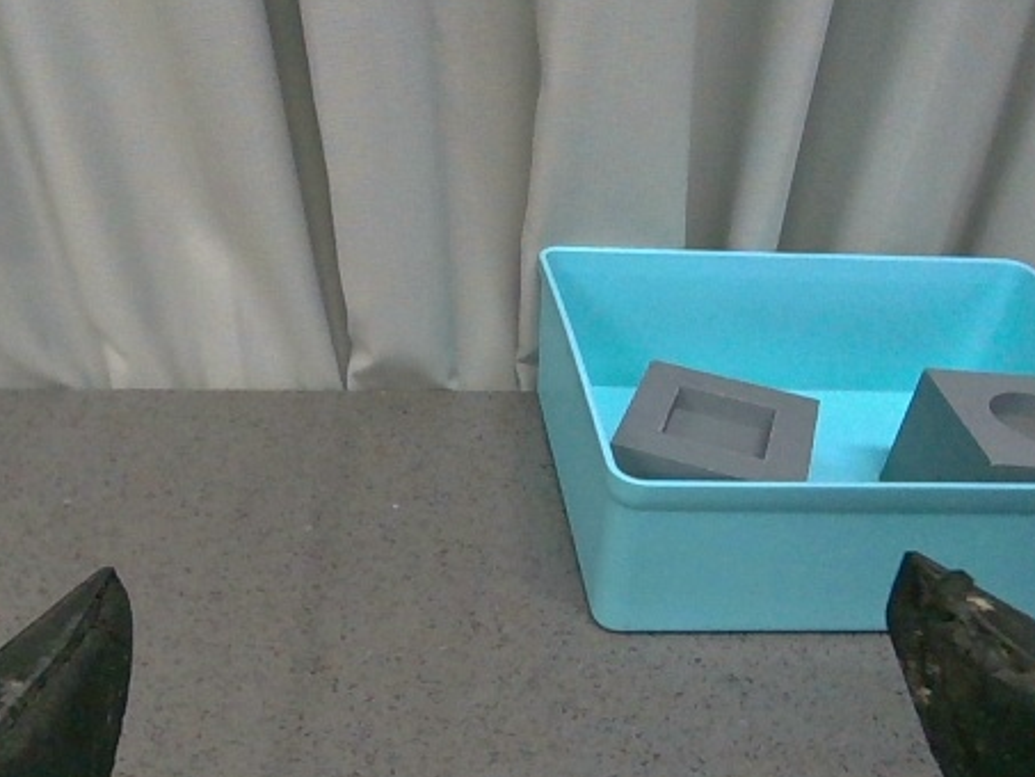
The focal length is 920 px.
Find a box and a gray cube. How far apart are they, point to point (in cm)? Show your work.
Box: pixel (606, 307), depth ≈ 59.9 cm
Gray cube: pixel (709, 426), depth ≈ 47.2 cm
Difference in the image plane ≈ 8.2 cm
Depth difference = 59.9 - 47.2 = 12.7 cm
Total distance = sqrt(difference in the image plane^2 + depth difference^2) = sqrt(8.2^2 + 12.7^2) = 15.1 cm
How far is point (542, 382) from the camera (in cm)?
59.0
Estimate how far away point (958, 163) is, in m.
0.587
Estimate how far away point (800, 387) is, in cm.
64.0
